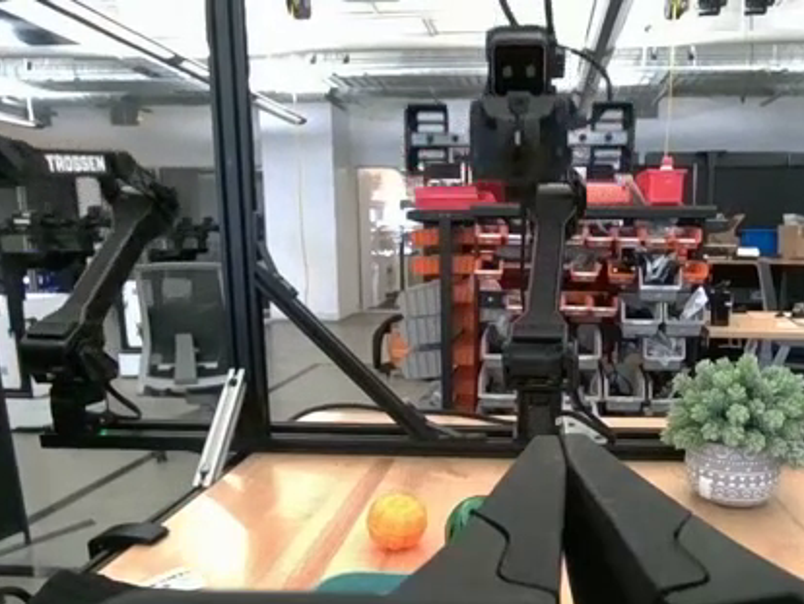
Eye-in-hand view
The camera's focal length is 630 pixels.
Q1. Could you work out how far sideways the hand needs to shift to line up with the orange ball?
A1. 98 mm left

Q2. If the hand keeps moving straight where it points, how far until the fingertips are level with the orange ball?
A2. 347 mm

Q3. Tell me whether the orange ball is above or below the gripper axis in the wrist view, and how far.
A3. 264 mm down

